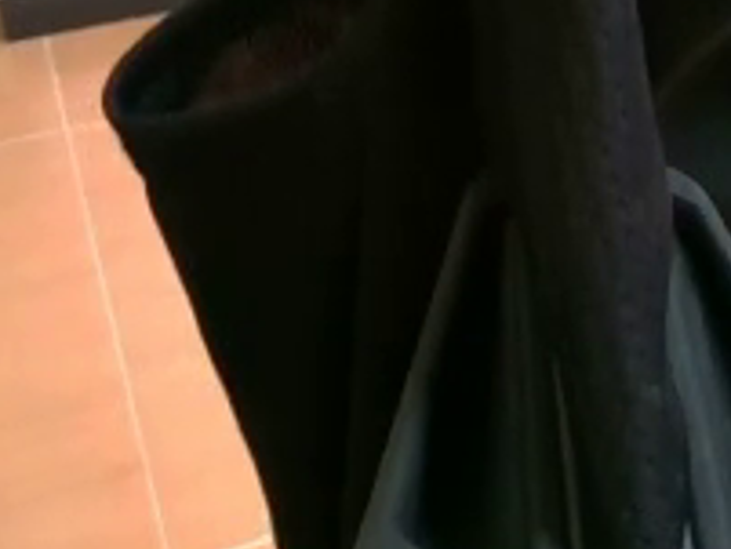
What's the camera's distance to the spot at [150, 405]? 1.44m.
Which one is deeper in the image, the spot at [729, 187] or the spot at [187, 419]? The spot at [187, 419].
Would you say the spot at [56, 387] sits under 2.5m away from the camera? Yes.
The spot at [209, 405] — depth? 1.43m.
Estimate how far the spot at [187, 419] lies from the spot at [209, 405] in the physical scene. 0.03m.
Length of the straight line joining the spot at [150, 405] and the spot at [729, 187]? 0.96m.
